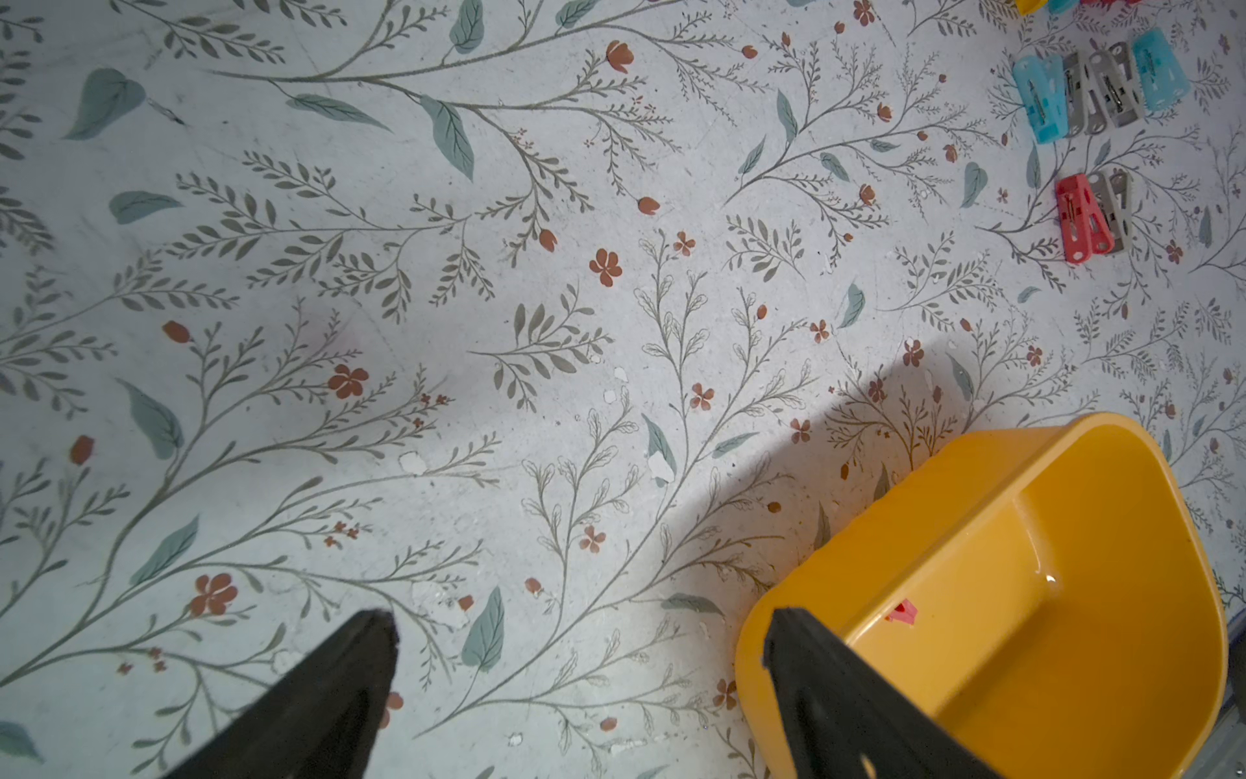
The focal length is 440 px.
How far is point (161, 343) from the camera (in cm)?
17.4
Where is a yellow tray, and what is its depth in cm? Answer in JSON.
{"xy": [1062, 653], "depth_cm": 26.7}
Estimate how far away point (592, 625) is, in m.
0.211
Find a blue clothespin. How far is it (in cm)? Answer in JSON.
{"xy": [1036, 74], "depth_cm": 30.5}
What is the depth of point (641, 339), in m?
0.227
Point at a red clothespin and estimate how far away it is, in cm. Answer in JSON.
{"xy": [1084, 225], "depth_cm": 30.4}
